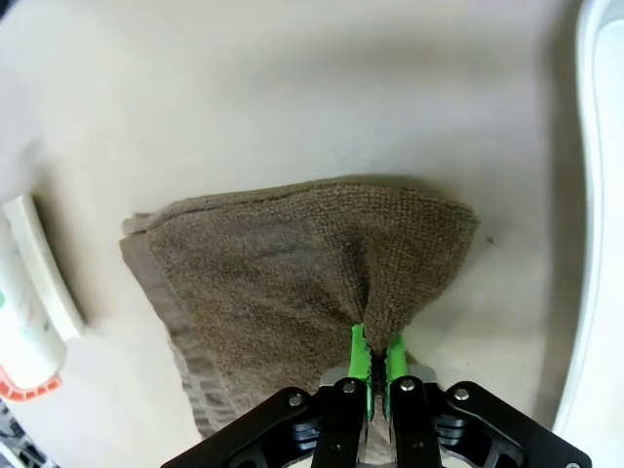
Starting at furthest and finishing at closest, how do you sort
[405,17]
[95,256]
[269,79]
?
[95,256], [269,79], [405,17]

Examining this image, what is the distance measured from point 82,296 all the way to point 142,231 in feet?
0.309

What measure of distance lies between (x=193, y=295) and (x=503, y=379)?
16.4 cm

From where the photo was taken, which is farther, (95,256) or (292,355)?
(95,256)

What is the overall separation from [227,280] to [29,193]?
166mm

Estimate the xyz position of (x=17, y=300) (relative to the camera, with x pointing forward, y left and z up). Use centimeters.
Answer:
(14.8, 16.0, -3.1)

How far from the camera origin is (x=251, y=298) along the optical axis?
0.163 meters

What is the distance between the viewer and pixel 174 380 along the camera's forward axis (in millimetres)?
214

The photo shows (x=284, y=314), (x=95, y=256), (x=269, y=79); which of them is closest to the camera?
(x=269, y=79)

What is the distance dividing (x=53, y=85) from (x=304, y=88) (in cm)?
15.5

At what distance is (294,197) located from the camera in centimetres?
13.9

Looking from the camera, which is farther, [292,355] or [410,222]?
[292,355]

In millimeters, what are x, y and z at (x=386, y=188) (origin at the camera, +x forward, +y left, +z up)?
(128, -30, 21)

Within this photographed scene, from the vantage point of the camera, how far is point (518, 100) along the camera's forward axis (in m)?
0.109

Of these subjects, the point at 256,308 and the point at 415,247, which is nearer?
the point at 415,247

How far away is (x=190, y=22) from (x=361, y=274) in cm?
13.2

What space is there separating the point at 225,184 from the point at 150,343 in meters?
0.123

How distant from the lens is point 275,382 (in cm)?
17.8

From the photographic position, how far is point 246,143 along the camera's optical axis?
0.469ft

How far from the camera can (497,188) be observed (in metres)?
0.124

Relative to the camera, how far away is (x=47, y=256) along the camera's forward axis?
18.7 centimetres

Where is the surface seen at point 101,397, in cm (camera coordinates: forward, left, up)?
(25.8, 18.1, -13.5)

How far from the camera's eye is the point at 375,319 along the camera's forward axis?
14.3 cm
